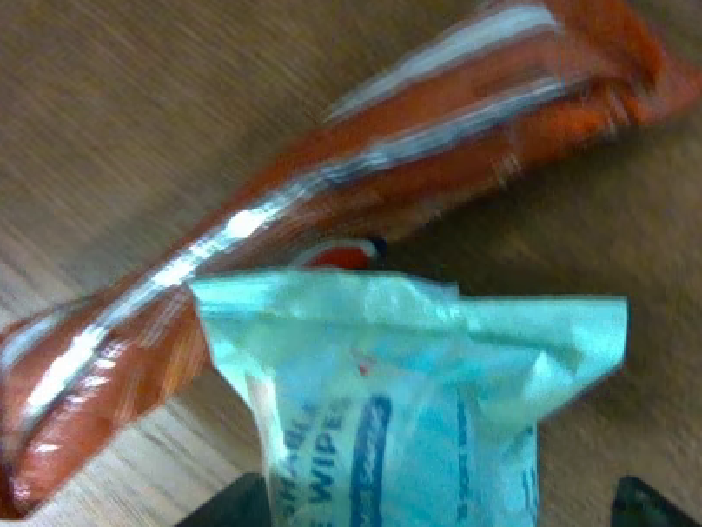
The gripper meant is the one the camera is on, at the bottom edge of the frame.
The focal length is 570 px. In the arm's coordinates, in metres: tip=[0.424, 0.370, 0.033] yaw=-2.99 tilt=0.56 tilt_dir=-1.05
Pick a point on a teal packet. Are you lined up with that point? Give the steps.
Teal packet: at (398, 378)
Spot straight below the gripper: (436, 504)
Offset right in the image ≈ -0.006 m
Offset up in the image ≈ 0.021 m
Image right, in the arm's axes = (cos(yaw), sin(yaw)) = (cos(-2.99), sin(-2.99)) = (-0.989, -0.151)
Image up, in the arm's axes = (-sin(yaw), cos(yaw)) = (0.151, -0.989)
Move = offset right · image right + offset up · image up = -0.006 · (-0.989, -0.151) + 0.021 · (0.151, -0.989) = (0.009, -0.020) m
Goal = tip + move = (0.424, 0.370) + (0.009, -0.020) = (0.433, 0.350) m
Distance to move = √(0.009² + (-0.020)²) = 0.022 m
Lined up (within 0.02 m)? 0.022 ≥ 0.02, so no
